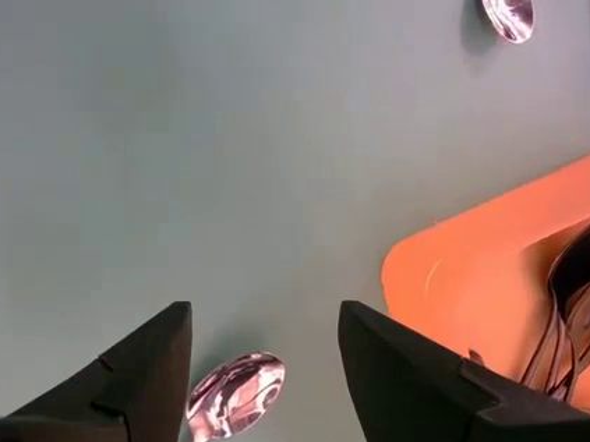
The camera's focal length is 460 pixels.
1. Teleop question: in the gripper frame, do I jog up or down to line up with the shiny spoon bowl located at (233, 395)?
It's down in the gripper's frame.
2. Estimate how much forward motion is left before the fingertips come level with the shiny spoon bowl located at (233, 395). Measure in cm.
8.3 centimetres or so.
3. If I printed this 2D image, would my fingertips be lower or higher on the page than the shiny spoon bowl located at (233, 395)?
In the 2D image, the fingertips appear higher than the shiny spoon bowl located at (233, 395).
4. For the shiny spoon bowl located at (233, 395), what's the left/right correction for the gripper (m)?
It's 0.011 metres to the left.
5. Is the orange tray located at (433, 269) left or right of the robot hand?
Right, no doubt.
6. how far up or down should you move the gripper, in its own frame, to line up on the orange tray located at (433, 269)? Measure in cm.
The gripper should go 2.1 centimetres down.
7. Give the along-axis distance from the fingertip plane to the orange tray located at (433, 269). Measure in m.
Around 0.084 metres forward.
